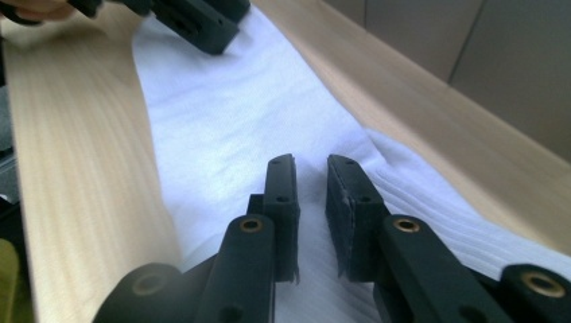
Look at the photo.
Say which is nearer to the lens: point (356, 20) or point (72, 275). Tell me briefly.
Point (72, 275), it seems.

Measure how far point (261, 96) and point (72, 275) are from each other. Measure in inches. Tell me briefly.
Straight line: 4.4 inches.

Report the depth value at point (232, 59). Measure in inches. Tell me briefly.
6.5 inches from the camera.

